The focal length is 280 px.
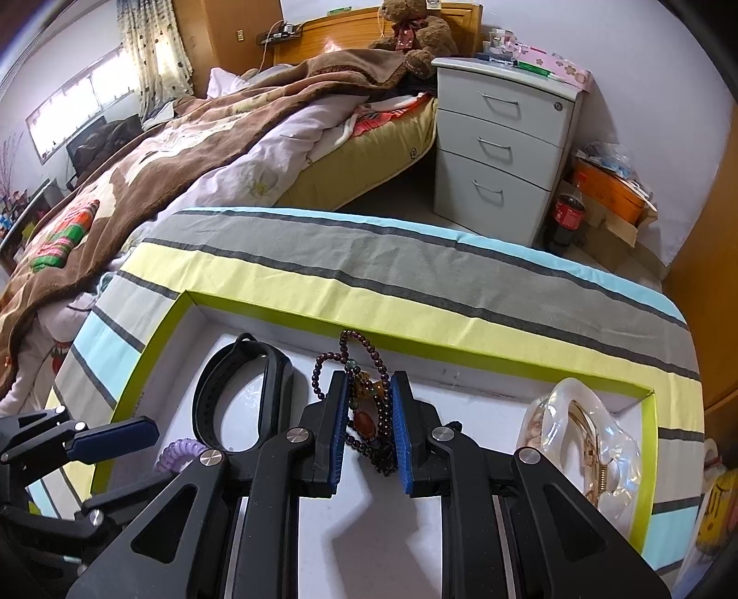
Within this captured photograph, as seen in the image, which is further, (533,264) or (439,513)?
(533,264)

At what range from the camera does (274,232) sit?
0.720 feet

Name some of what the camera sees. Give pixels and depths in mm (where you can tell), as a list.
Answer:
- beaded bracelet [365,406]
- tray [461,364]: 120 mm

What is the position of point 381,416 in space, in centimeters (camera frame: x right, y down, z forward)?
(0.6, 4.5, 11.3)

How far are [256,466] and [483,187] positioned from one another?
2.979ft

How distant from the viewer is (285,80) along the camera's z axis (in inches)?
32.03

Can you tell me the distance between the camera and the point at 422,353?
122 millimetres

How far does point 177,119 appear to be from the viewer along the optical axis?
1.00m

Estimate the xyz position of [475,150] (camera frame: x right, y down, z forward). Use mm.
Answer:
(316, -466, 693)

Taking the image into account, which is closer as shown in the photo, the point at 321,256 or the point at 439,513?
the point at 439,513

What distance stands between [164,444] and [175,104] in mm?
2507

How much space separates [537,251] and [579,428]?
136 millimetres

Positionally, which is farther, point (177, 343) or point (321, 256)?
point (321, 256)

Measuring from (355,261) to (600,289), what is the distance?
18.6 cm

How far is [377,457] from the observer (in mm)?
108

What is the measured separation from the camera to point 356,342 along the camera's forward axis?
130 millimetres

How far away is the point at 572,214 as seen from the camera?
0.67 meters

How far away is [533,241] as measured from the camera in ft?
2.58
